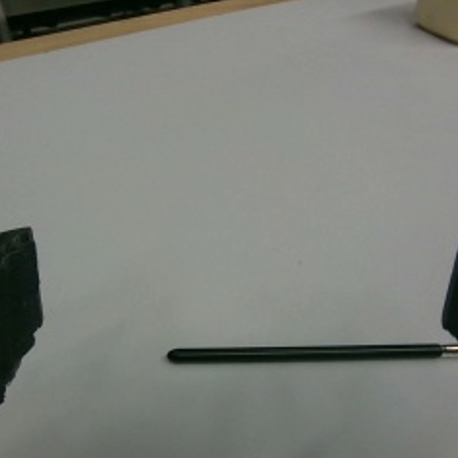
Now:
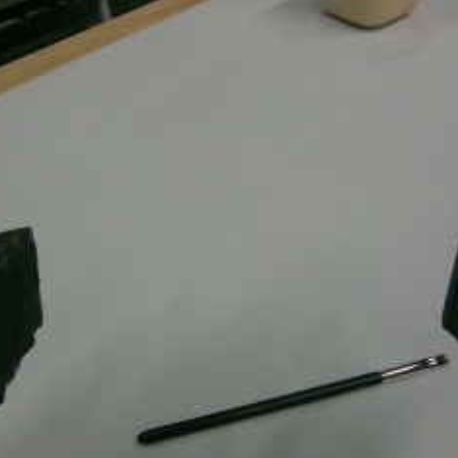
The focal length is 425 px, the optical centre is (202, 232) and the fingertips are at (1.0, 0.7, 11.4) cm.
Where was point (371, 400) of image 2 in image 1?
[422, 371]
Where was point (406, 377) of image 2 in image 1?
out of view
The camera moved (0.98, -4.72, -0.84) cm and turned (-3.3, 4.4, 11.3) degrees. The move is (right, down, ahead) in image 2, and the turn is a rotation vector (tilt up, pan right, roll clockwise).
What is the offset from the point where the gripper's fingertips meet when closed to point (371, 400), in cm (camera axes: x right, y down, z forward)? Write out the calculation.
Same point in image 1: (422, 371)
Lens distortion: small
With the camera's turn undone = (422, 371) rotated by (3.3, -4.4, -11.3) degrees = (399, 300)
Parallax in y = 300 - 400 = -100 px
Pixels from centre = 300 - 232 = 68 px
Depth = (focal length * move down - pixels from centre * move ahead) / parallax = (425 * (-4.72) - 68 * (-0.84)) / (-100) = (-2006 - (-57.12)) / (-100) = -1948.88 / (-100) = 19.5 cm
Right of the camera = (x - centre x) * depth / focal length = (371 - 202) * 19.5 / 425 = 7.8 cm
Down from the camera = (y - centre y) * depth / focal length = (400 - 232) * 19.5 / 425 = 7.7 cm
Offset = (right, down, depth) - fingertips = (7.8, 7.7, 19.5) - (1.0, 0.7, 11.4) = (6.8, 7.0, 8.1) cm
Is that point where the fingertips would close? no
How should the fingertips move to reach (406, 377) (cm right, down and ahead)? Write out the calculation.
Same point in image 1: out of view, so can't triangulate
Depth: about 20.1 cm
Right of the camera = (x - centre x) * depth / focal length = (406 - 202) * 20.1 / 425 = 9.6 cm
Down from the camera = (y - centre y) * depth / focal length = (377 - 232) * 20.1 / 425 = 6.9 cm
Offset = (right, down, depth) - fingertips = (9.6, 6.9, 20.1) - (1.0, 0.7, 11.4) = (8.6, 6.2, 8.7) cm
Is that point where the fingertips would close? no
